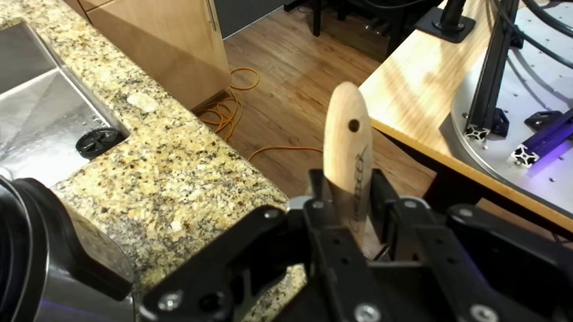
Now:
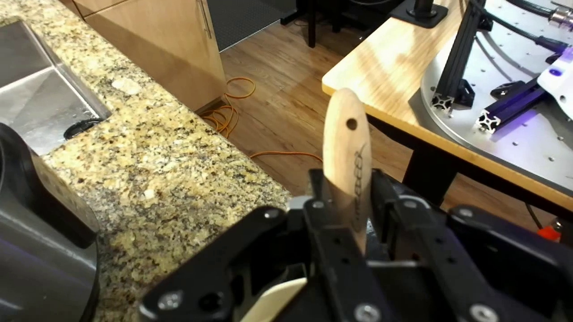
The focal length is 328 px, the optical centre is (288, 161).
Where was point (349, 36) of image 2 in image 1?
[355, 24]
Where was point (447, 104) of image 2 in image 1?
[482, 135]
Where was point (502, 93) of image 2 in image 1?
[537, 122]
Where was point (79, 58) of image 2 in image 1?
[90, 69]
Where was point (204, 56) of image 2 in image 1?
[209, 48]
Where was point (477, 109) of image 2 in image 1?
[513, 141]
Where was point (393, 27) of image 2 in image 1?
[419, 42]
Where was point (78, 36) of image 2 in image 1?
[87, 43]
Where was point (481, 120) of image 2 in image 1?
[518, 154]
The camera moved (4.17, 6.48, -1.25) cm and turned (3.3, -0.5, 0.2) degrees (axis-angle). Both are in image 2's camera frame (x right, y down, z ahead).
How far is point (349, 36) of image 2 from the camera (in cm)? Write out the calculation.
In image 1: (355, 24)
Lens distortion: small
Without the rotation = (355, 24) rotated by (-3.3, 0.5, -0.2) degrees = (356, 45)
Disparity in y = 45 - 36 = 9 px, too small to triangulate
Depth by eye ~ 217.1 cm
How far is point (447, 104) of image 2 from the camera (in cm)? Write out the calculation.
In image 1: (482, 135)
Lens distortion: small
Without the rotation = (482, 135) rotated by (-3.3, 0.5, -0.2) degrees = (485, 153)
Disparity in y = 153 - 104 = 49 px
Pixels from centre = 153 - 161 = -8 px
Depth = (focal length * move down - pixels from centre * move ahead) / disparity = (328 * 6.48 - (-8) * (-1.25)) / 49 = (2125.44 - 10) / 49 = 2115.44 / 49 = 43.2 cm
